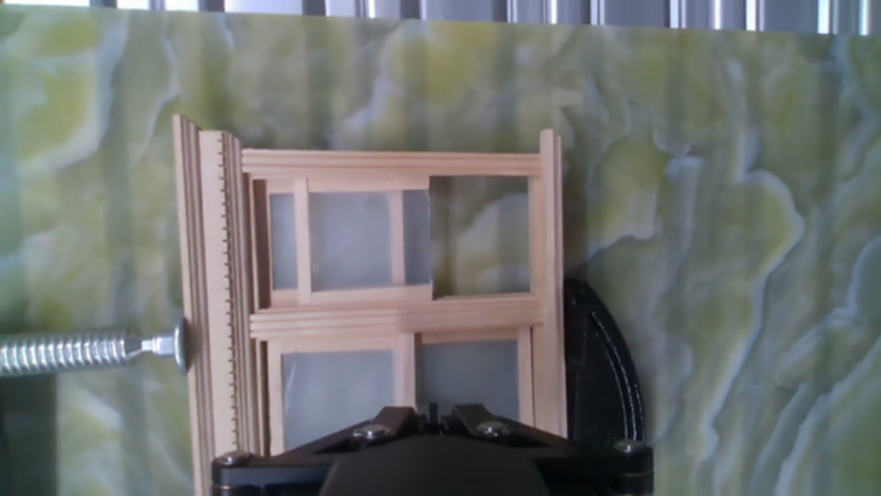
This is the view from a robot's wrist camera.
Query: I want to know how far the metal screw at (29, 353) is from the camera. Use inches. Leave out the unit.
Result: 8.7
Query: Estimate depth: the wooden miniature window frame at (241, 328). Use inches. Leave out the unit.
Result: 9.4
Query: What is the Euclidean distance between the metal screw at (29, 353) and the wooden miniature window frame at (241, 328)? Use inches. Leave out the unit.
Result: 2.8
